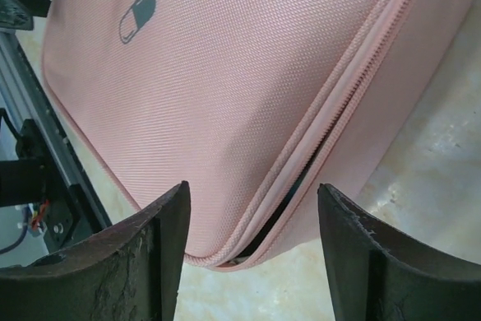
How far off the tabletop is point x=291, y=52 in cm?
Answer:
9.9 cm
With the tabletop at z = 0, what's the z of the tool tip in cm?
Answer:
11.0 cm
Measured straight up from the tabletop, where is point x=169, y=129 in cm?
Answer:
10.2 cm
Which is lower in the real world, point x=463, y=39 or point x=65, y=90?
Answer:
point x=463, y=39
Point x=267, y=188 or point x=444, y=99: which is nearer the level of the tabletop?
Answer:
point x=444, y=99
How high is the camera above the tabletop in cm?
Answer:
22.7 cm
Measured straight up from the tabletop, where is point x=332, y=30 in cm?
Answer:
9.6 cm
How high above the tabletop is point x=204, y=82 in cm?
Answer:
10.2 cm
